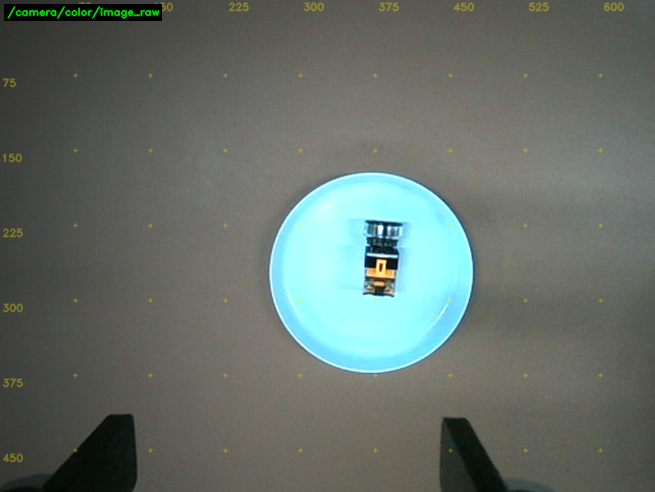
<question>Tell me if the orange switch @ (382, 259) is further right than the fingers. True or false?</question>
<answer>true</answer>
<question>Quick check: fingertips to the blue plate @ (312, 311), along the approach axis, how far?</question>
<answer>0.331 metres</answer>
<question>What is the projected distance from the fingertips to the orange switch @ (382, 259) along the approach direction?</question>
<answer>0.298 metres</answer>
